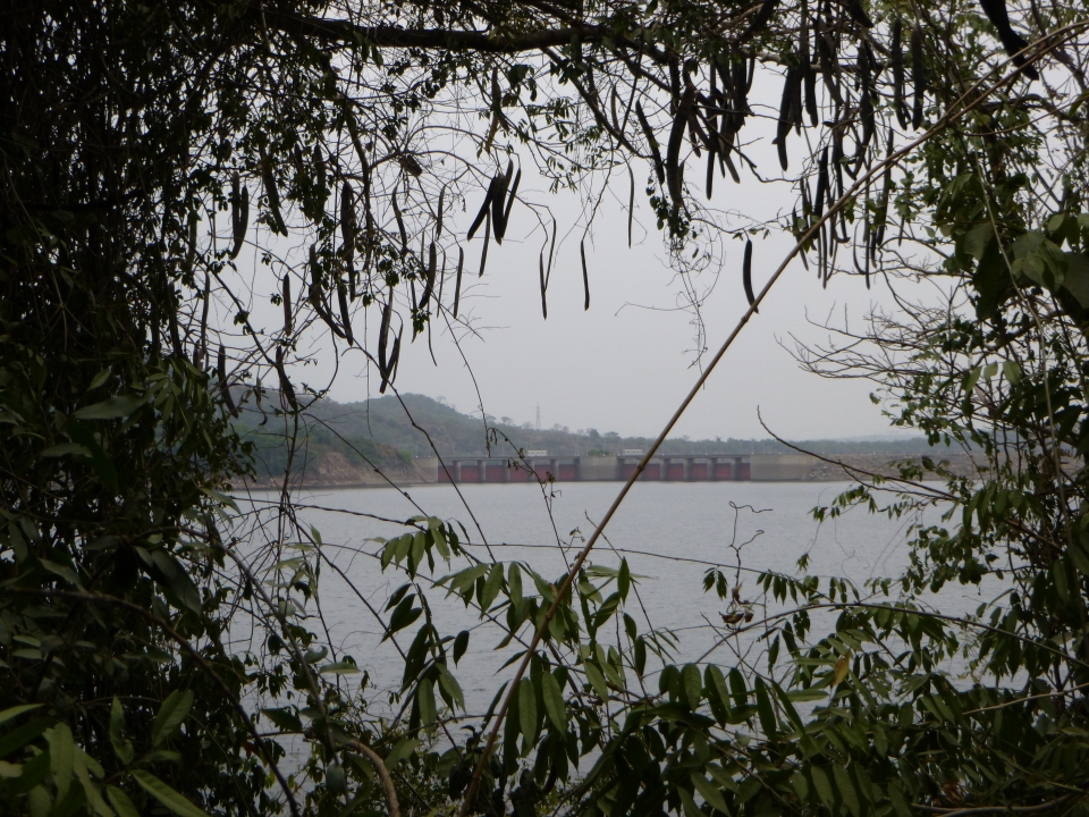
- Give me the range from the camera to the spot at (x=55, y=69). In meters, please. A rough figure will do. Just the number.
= 2.1
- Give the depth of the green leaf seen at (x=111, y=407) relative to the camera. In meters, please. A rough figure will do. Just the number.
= 1.5
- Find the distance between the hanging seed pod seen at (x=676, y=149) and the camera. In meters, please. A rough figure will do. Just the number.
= 2.2
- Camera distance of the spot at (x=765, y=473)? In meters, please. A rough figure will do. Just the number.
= 2.9
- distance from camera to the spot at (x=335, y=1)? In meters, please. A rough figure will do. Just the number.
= 2.4
